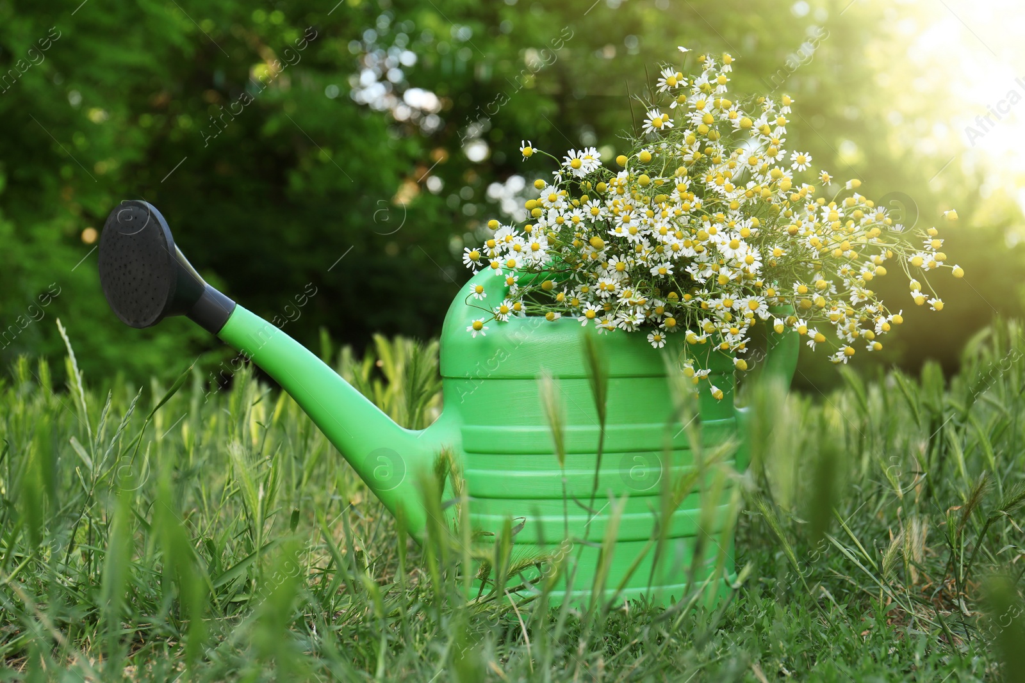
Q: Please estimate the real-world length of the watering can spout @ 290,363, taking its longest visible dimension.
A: 320 millimetres
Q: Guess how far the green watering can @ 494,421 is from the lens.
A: 892 millimetres
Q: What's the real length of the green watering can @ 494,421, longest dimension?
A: 513 millimetres
